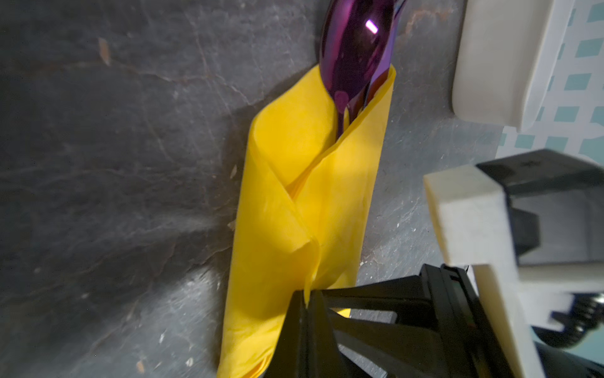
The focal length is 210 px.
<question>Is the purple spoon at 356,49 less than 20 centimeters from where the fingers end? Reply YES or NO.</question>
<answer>YES</answer>
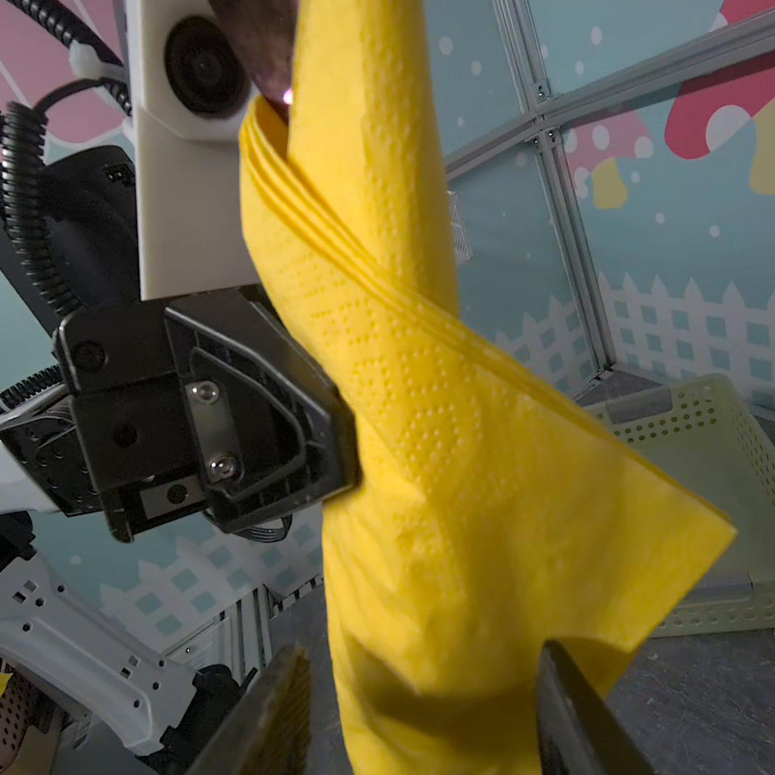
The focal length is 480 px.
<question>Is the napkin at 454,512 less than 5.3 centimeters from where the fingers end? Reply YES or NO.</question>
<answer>YES</answer>
